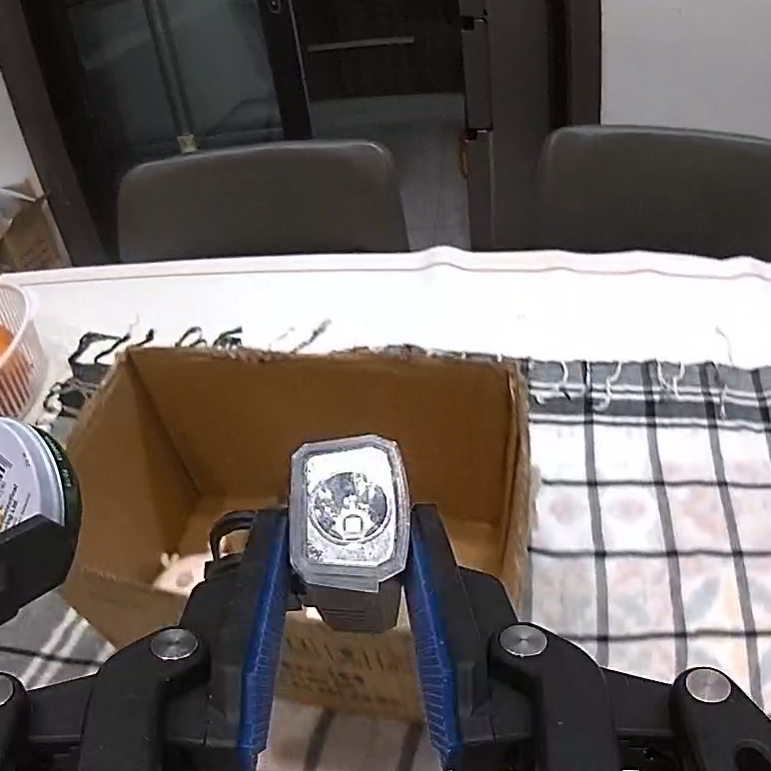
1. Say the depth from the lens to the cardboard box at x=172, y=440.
40.5 cm
